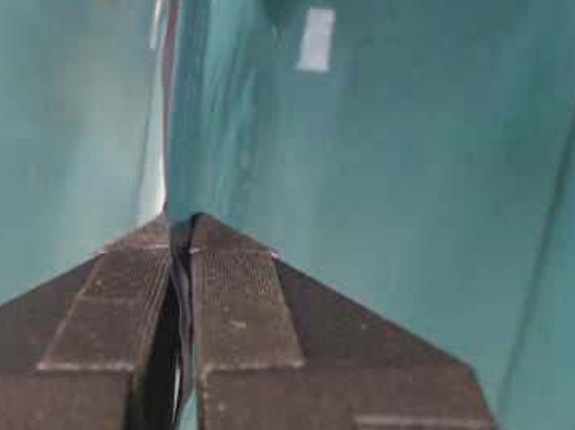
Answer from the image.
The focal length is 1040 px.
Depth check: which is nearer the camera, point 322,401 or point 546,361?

point 322,401

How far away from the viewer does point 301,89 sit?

12.3 inches

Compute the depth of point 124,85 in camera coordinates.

11.9 inches

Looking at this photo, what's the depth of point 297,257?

13.2 inches

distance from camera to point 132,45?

11.7 inches

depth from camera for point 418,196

13.2 inches

